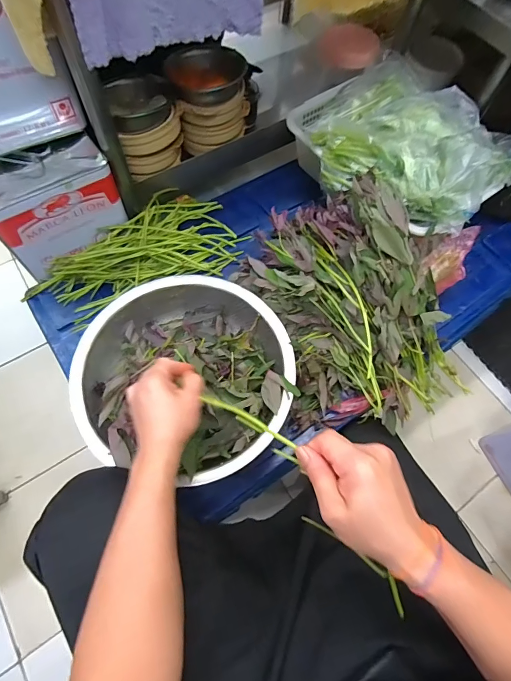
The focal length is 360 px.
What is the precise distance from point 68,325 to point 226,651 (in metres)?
0.599

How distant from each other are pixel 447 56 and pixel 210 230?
0.953 metres

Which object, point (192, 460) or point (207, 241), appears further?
point (207, 241)

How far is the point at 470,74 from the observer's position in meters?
1.045

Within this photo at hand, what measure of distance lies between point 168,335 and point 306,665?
0.496 meters

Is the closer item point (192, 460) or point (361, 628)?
point (361, 628)

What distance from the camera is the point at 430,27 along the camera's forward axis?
42.79 inches

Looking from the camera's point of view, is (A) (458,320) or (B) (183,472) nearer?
(B) (183,472)

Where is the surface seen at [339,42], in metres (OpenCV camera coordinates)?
(0.198, -0.705, 0.848)

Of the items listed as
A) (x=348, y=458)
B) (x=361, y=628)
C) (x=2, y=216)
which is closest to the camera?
(x=348, y=458)

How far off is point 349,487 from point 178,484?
0.279 meters

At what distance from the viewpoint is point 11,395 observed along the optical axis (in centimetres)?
113.2

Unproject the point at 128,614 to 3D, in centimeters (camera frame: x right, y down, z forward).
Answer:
(-11.1, 24.0, 31.4)

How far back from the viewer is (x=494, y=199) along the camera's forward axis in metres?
0.820

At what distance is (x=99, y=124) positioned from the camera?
2.027 feet

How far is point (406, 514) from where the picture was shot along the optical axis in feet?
1.020

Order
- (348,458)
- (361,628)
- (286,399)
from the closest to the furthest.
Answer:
(348,458) → (361,628) → (286,399)

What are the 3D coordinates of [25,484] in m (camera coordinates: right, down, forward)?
(-0.712, 0.448, 1.112)

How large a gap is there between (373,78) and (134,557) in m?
0.981

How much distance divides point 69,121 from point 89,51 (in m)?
0.191

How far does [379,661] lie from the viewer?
33.6 cm

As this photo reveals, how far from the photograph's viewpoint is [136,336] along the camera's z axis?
0.658 m

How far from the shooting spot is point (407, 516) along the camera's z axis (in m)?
0.310
